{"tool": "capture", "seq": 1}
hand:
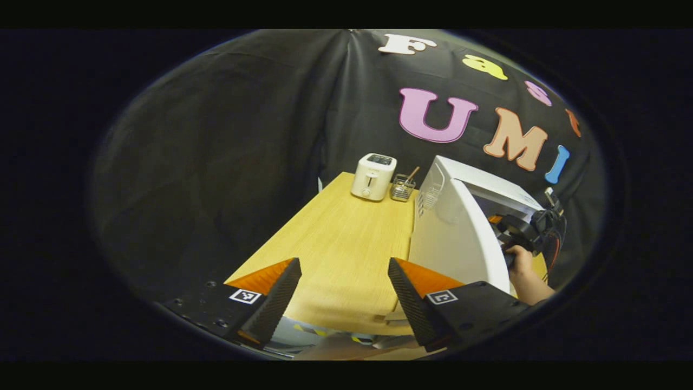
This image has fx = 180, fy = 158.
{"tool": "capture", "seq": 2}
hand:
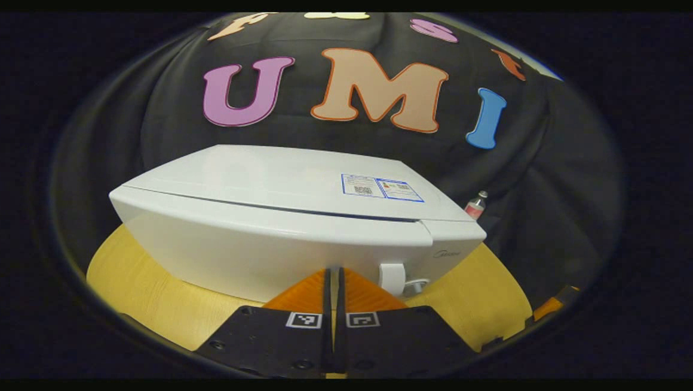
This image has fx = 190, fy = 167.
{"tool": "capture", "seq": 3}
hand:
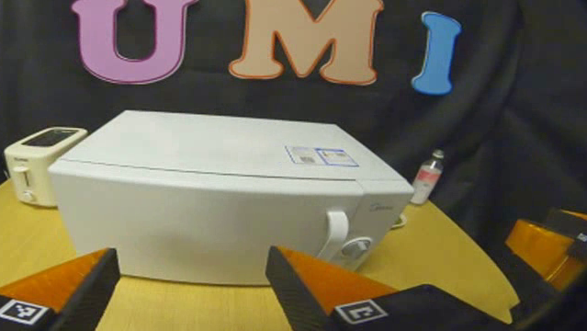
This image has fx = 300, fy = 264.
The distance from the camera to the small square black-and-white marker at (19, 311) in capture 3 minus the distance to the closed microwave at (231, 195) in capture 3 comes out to -9 inches.
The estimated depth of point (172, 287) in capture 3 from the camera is 15 inches.
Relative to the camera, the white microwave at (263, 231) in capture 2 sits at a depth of 5 inches.
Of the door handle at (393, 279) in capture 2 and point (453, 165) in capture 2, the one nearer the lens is the door handle at (393, 279) in capture 2.
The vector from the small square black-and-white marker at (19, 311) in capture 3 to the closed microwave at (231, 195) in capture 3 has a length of 9 inches.
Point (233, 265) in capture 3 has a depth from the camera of 14 inches.
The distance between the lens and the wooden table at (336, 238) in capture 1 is 18 inches.
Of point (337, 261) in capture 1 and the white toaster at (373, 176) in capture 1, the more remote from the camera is the white toaster at (373, 176) in capture 1.
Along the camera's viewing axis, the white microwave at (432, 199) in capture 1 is 18 inches out.
